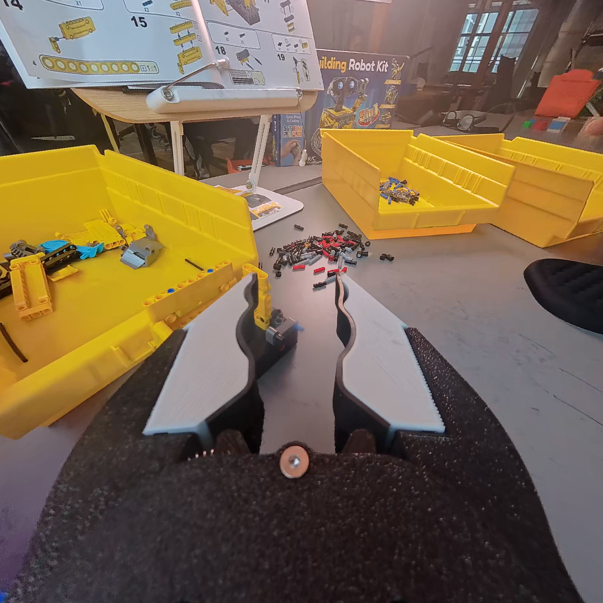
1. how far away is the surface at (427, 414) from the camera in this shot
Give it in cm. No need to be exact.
Approximately 7 centimetres.
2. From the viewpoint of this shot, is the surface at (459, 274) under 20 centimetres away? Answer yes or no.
No
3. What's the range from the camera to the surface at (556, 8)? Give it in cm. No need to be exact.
It's 360 centimetres away.
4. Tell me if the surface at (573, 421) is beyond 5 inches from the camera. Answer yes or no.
Yes
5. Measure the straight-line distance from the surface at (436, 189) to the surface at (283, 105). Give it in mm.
323 millimetres or so.
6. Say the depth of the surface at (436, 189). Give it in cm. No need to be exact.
That's 49 centimetres.
